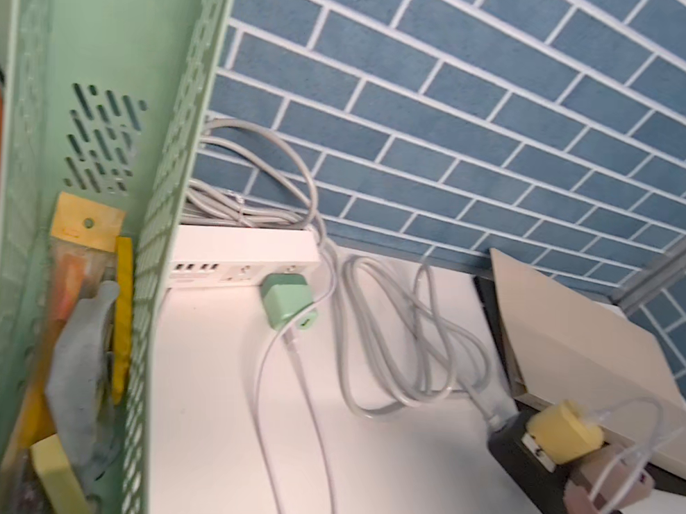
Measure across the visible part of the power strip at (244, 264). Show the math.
Real span ≈ 5.3 cm
Edge pixels: (244, 227), (244, 285)
Span in the image = 285 - 227 = 58 px
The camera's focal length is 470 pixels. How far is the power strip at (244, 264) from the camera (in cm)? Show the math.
Distance from the camera = focal length · real span / span in the image = 470 · 5.3 / 58 = 42.9 cm
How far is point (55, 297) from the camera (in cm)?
33.8
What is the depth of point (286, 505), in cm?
33.6
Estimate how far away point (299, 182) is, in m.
0.520
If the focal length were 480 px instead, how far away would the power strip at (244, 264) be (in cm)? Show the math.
Distance from the camera = focal length · real span / span in the image = 480 · 5.3 / 58 = 43.9 cm
